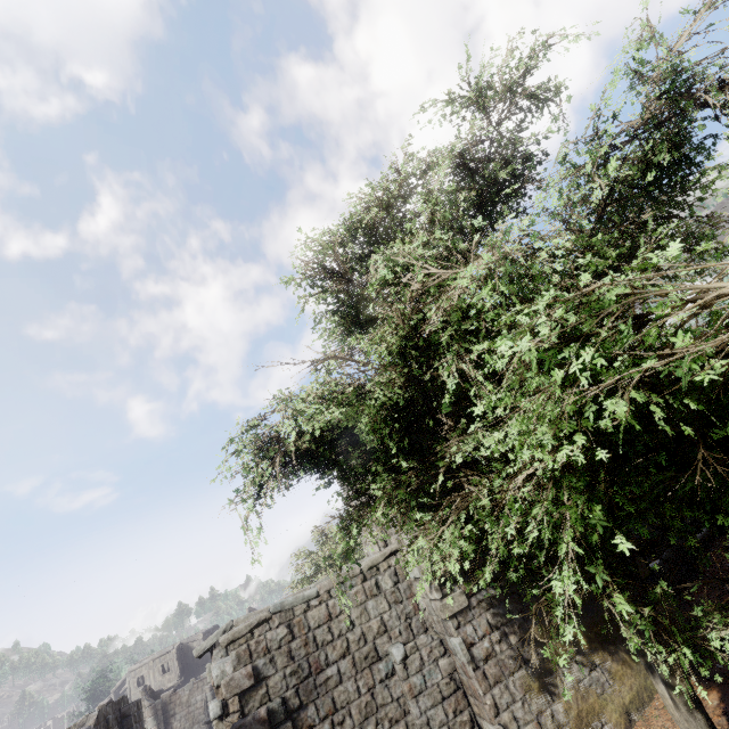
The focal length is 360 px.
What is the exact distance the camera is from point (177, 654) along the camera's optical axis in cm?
3891

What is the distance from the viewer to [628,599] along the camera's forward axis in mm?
3342

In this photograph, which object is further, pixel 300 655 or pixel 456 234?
pixel 300 655

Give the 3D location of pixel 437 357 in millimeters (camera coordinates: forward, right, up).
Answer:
(3891, 784, 79)

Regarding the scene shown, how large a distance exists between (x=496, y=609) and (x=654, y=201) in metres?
9.05

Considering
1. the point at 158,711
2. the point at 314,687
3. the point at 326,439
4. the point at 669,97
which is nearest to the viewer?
the point at 669,97

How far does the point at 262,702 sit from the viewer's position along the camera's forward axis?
8.16 metres

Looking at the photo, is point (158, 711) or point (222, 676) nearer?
point (222, 676)

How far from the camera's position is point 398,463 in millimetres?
4871

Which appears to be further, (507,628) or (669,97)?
(507,628)

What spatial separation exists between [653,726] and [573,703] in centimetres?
162

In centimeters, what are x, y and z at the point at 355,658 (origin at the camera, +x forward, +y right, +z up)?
(886, -21, -716)

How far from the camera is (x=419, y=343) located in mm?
3879

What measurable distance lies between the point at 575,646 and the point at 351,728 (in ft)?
18.3

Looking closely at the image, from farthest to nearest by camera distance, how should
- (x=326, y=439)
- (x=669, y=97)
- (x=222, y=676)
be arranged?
(x=222, y=676)
(x=326, y=439)
(x=669, y=97)

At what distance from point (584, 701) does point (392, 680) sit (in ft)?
14.2

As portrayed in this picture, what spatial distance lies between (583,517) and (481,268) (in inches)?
107

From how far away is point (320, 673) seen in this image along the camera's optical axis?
860cm

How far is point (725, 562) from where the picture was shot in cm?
1088

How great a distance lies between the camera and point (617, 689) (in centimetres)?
841

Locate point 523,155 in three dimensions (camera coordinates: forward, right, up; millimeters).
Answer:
(5605, 2444, 3214)

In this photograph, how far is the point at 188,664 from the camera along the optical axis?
132 ft

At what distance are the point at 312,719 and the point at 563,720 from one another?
550cm
